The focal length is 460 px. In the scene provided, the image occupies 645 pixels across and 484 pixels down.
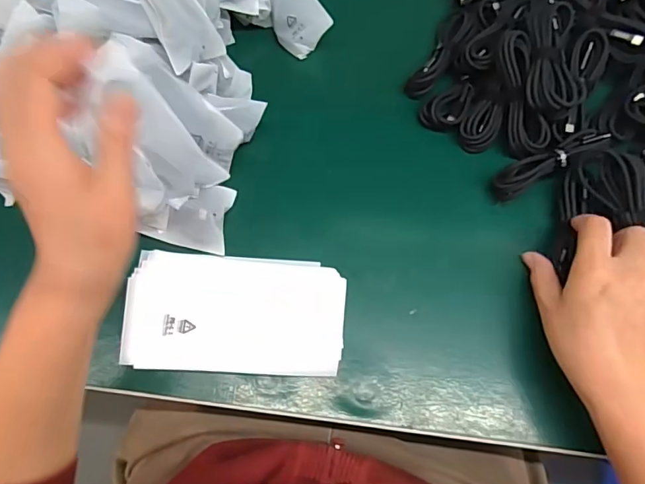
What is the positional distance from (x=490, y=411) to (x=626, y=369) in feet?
0.321

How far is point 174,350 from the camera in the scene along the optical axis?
0.364 metres

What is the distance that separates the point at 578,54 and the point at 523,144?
4.02 inches

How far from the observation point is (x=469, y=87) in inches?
18.34

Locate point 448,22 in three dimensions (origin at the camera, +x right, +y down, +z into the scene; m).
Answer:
(0.131, -0.233, 0.504)

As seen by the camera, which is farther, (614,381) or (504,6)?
(504,6)

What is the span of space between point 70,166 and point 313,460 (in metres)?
0.275

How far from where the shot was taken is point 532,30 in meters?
0.448

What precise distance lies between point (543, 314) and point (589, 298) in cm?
3.9

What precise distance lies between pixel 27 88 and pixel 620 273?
388mm

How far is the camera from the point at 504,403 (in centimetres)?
38.3

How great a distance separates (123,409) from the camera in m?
0.492

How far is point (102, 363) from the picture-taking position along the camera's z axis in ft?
1.194

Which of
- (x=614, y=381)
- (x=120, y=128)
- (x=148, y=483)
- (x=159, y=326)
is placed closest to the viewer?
(x=120, y=128)

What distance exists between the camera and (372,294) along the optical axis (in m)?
0.403

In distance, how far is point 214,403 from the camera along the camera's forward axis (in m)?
0.370

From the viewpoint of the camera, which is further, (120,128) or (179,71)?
(179,71)

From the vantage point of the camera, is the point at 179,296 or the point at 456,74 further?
the point at 456,74

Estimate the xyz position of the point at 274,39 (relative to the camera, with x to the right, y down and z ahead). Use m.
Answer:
(-0.054, -0.222, 0.500)

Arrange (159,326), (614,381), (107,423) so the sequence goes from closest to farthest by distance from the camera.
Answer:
(614,381) < (159,326) < (107,423)

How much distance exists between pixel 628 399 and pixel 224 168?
1.126ft

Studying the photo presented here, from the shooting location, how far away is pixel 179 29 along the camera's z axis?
1.283ft

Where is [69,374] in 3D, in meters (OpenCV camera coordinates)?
(-0.147, 0.077, 0.254)
